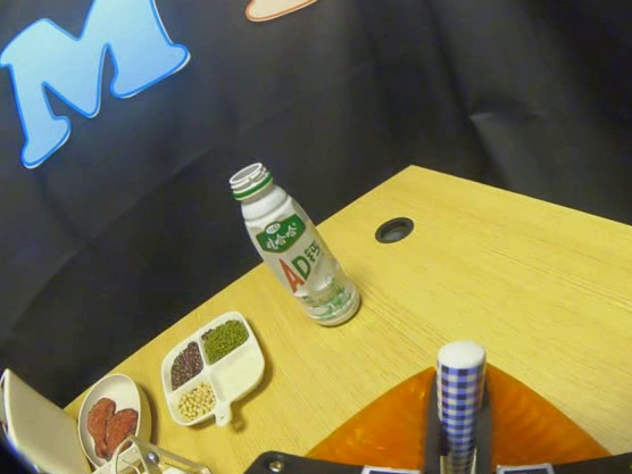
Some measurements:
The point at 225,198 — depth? 26.0 inches.
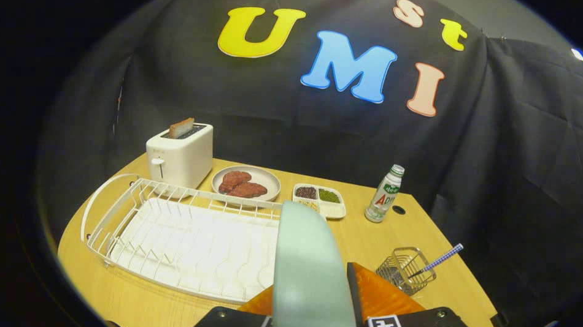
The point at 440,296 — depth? 9.6 inches.
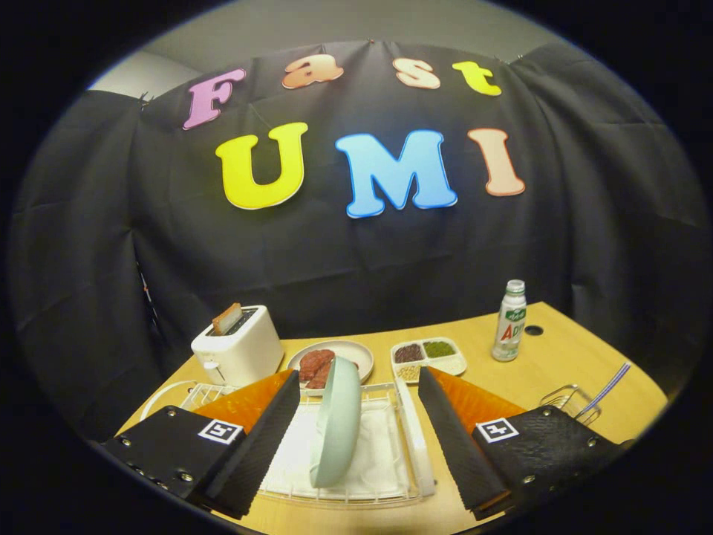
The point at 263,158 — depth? 25.8 inches.
